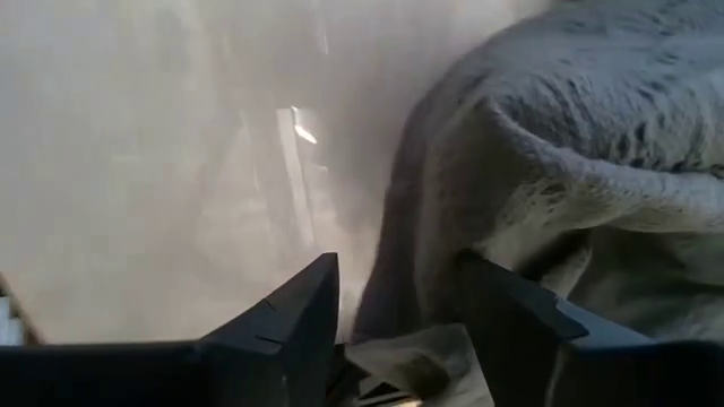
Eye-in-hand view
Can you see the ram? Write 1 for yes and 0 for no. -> 0
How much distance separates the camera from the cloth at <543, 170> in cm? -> Approximately 9.5 cm
